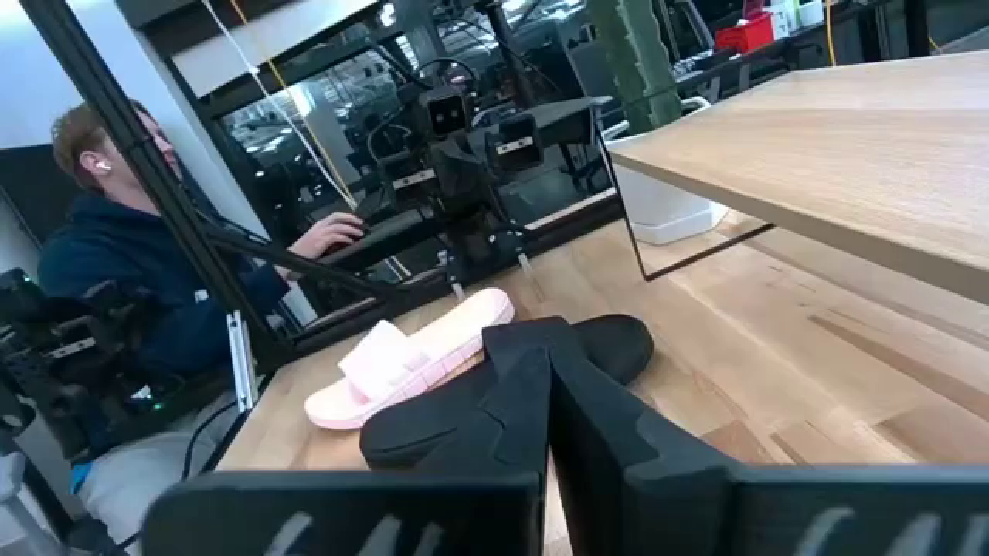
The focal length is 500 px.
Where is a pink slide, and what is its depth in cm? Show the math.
Position in the image: (396, 363)
Endpoints: (306, 409), (507, 297)
Apparent size = sqrt((507 - 306)^2 + (409 - 297)^2) = 230 px
Physical size: about 25.0 cm
Distance = focal length * physical size / apparent size = 500 * 25.0 / 230 = 54.3 cm
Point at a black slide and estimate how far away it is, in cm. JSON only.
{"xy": [413, 425], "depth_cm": 41.7}
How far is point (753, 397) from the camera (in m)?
0.33
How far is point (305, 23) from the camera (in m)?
3.42
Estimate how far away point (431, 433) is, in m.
0.40
